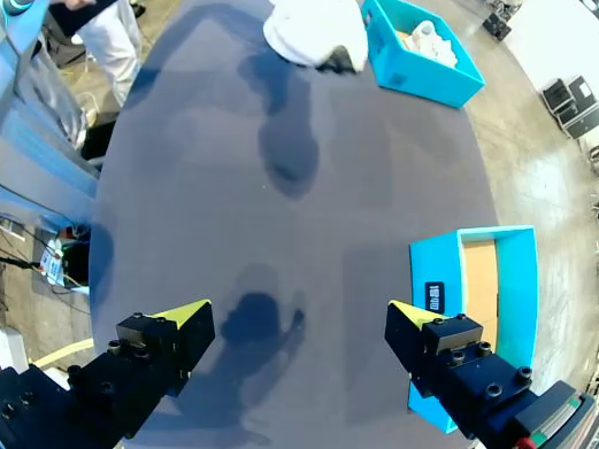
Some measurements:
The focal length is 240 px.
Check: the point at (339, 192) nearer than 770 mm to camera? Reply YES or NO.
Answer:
YES
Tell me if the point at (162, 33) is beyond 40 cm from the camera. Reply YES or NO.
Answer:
YES
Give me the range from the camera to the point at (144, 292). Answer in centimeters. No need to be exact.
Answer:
36 cm
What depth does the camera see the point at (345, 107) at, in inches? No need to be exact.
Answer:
20 in
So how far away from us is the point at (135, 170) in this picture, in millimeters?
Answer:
396 mm
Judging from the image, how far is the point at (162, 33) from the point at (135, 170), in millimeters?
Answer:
502 mm
